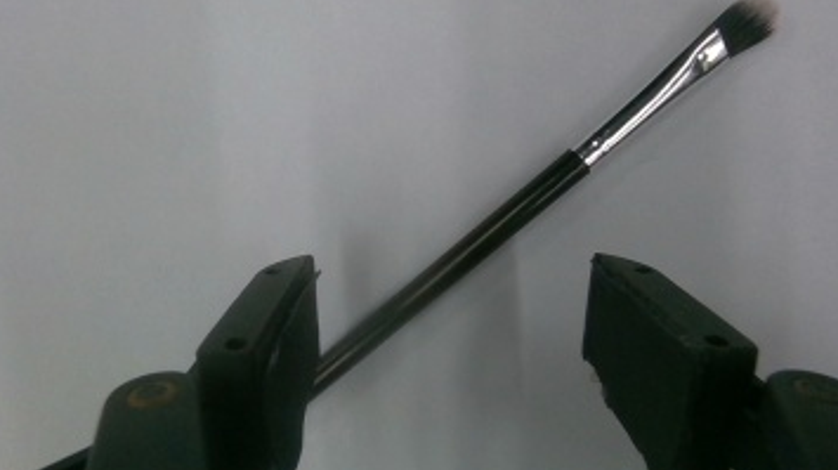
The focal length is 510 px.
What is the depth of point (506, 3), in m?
0.12
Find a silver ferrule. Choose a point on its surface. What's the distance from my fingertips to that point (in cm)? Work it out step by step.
Where the fingertips would meet: pixel (447, 294), depth ≈ 11.4 cm
Silver ferrule: pixel (704, 55), depth ≈ 12.1 cm
Ahead = object depth - fingertip depth = 12.1 - 11.4 = 0.7 cm
Right of the fingertips ≈ 6.2 cm
Down from the fingertips ≈ -5.6 cm
Total distance = √(ahead² + right² + down²) = √(0.7² + 6.2² + (-5.6)²) = 8.4 cm
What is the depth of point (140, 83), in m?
0.13
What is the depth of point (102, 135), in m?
0.13
